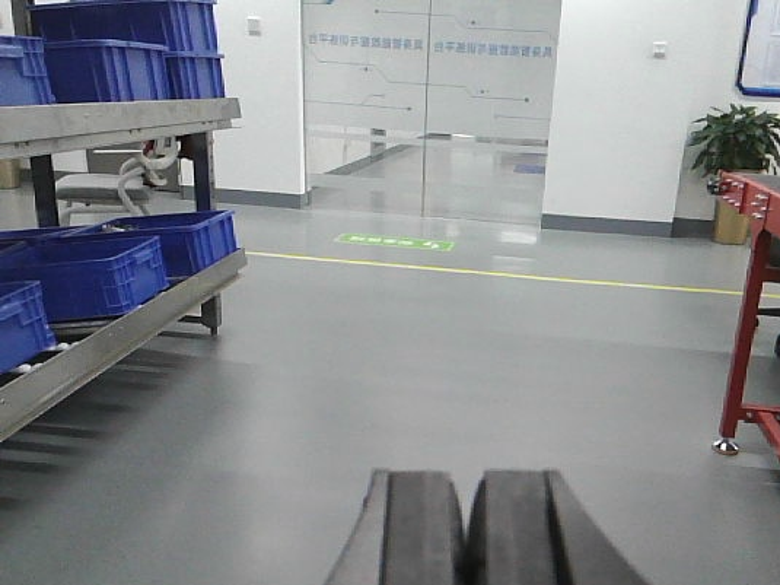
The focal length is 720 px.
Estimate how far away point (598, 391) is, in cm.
245.6
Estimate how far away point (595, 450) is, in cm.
206.6
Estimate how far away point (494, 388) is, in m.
2.42
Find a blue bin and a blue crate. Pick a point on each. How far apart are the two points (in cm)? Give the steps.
Blue bin: at (26, 336), depth ≈ 165.0 cm
Blue crate: at (89, 69), depth ≈ 173.9 cm
Offset in the image plane ≈ 64.4 cm
Depth offset = 173.9 − 165.0 = 8.9 cm
Straight-line distance = √(offset in the image plane² + depth offset²) = √(64.4² + 8.9²) = 65.0 cm
